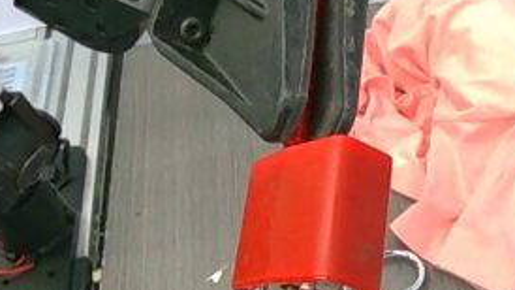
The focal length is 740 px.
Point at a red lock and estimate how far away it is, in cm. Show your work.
Pixel: (314, 228)
Endpoints: (306, 284), (321, 140)
Size in the image = √((321 - 306)² + (284 - 140)²) = 145 px
Physical size ≈ 3.0 cm
Distance = focal length · physical size / size in the image = 740 · 3.0 / 145 = 15.3 cm
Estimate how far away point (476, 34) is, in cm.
60.6
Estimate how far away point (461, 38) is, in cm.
61.3
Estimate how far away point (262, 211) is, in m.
0.158
